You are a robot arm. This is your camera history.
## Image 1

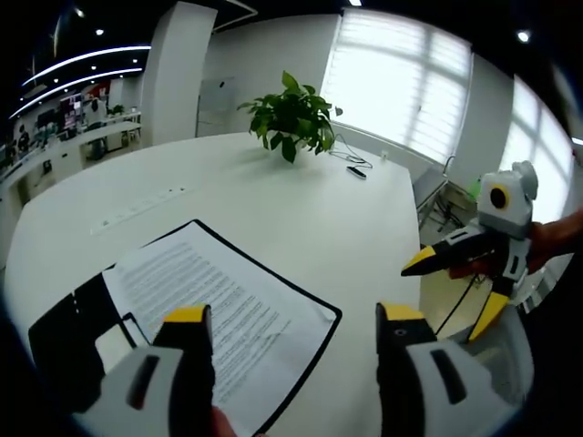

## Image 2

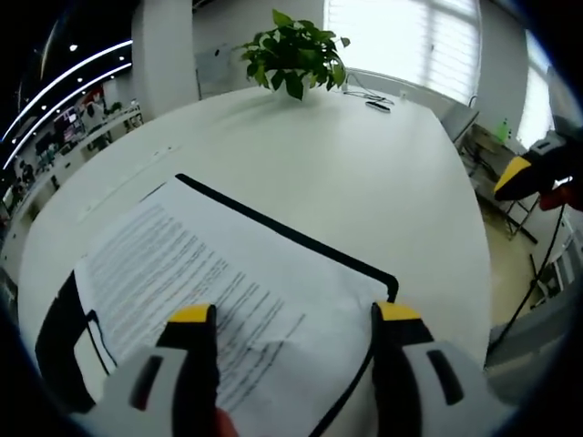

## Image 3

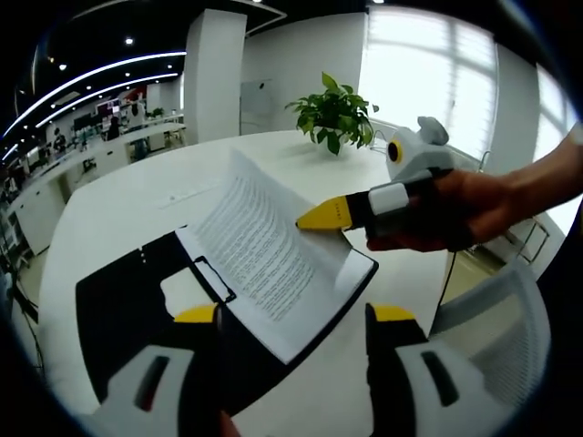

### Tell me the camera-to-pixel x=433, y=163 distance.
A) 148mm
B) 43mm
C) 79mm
A

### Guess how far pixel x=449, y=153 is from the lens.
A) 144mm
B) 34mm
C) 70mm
A

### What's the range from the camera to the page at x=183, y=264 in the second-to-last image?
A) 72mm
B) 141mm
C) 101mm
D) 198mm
B

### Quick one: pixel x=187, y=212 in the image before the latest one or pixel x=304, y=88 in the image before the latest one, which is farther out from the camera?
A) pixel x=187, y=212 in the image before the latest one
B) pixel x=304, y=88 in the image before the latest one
B

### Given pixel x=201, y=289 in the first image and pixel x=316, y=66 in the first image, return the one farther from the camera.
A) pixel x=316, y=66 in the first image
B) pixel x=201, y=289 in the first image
A

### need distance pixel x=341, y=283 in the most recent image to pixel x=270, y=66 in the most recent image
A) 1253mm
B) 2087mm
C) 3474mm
C

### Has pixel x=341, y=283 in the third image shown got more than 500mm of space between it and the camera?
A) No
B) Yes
A

